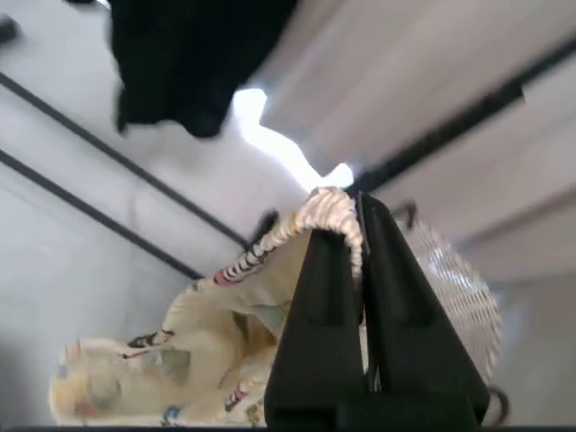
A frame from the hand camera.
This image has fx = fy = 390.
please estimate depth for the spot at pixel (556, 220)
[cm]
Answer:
Its depth is about 97.6 cm.
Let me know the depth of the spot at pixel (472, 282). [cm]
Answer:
That's 76.4 cm.
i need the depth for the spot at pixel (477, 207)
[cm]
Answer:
Close to 100.9 cm.
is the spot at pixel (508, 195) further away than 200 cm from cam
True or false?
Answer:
False
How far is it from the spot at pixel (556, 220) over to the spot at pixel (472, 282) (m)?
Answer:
About 0.419 m.
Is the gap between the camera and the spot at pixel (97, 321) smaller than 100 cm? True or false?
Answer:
True
